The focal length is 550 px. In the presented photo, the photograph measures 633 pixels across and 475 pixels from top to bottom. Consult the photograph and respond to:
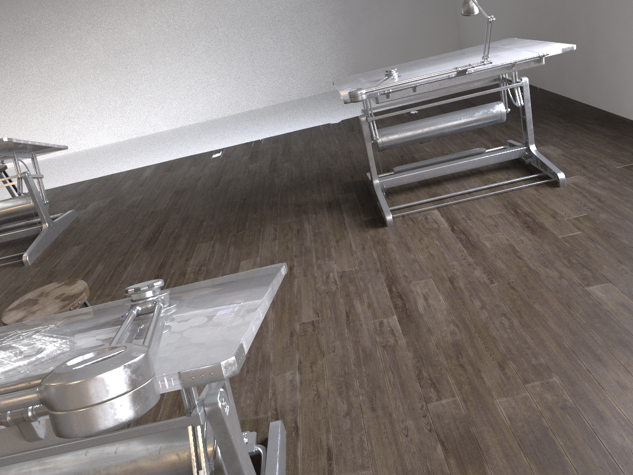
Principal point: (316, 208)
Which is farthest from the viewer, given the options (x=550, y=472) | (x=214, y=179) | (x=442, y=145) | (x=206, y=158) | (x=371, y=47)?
(x=371, y=47)

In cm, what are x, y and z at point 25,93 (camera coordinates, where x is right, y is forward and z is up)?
(-414, 778, 164)

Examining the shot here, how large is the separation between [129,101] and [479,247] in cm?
646

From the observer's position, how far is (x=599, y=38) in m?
4.14

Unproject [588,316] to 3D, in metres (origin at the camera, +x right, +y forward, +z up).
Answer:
(1.03, 2.07, -0.41)

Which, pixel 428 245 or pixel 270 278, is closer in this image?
pixel 270 278

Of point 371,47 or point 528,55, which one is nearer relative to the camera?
point 528,55

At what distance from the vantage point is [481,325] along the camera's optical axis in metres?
2.17

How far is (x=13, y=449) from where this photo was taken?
762mm

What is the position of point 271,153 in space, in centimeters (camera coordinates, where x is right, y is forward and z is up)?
(-44, 542, 55)

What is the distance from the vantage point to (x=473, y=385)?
1.87 metres

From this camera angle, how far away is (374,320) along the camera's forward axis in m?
2.36

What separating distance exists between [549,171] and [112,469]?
115 inches

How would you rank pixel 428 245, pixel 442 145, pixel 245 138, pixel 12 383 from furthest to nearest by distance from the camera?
pixel 245 138
pixel 442 145
pixel 428 245
pixel 12 383

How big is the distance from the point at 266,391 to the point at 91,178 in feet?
16.0

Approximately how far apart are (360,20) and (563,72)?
3.51 metres

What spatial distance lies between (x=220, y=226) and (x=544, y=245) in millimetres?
2148

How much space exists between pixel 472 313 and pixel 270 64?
6217 mm

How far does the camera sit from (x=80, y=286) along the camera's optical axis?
211cm

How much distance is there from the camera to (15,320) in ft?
6.42

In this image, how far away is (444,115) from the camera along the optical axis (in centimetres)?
367

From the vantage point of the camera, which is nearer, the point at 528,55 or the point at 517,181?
the point at 528,55

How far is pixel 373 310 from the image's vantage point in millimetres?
2442
